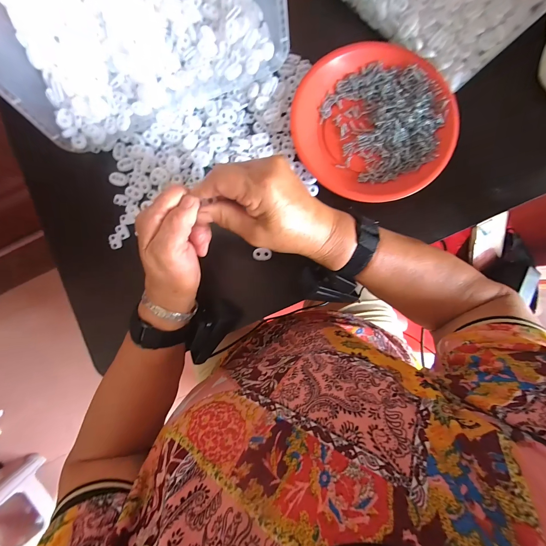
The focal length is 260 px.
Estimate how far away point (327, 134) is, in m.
0.32
